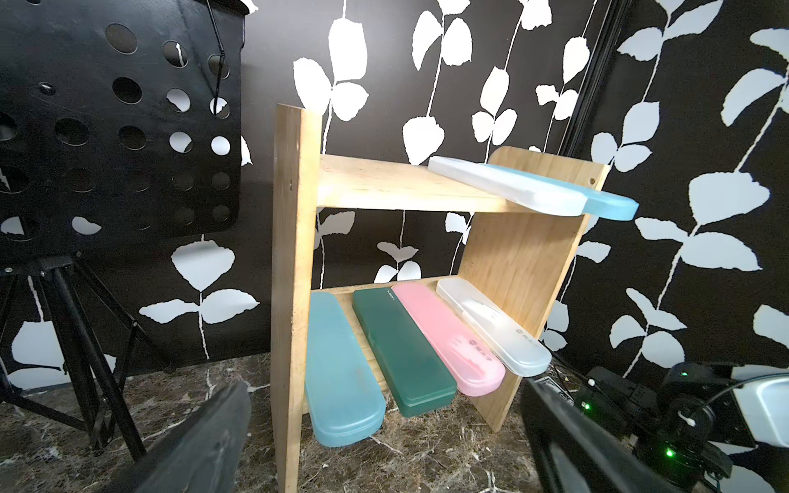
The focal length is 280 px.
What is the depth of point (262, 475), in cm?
41.1
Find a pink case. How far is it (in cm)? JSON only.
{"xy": [464, 353], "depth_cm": 36.8}
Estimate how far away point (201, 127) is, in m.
0.34
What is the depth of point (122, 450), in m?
0.41
